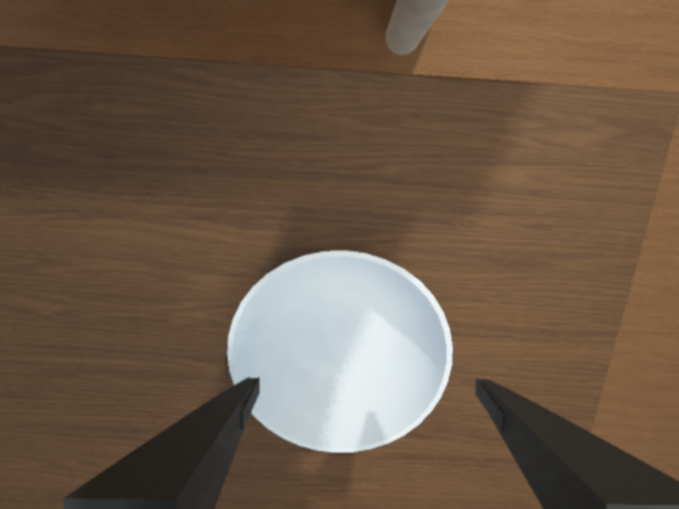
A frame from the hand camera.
After going 20 cm forward, am I still short of the surface at (x=349, y=480)?
No.
How far to go forward till I'm level with the bowl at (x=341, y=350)? [cm]
13.4
find the forward offset of the surface at (x=192, y=308) from the fingertips along the gripper's pointing direction
[cm]
13.4
Where does the surface at (x=104, y=288) sit relative to the end effector, in its frame, along all three axes? [cm] Use signs: + is right and up and forward.
[-18.6, 1.2, 13.2]
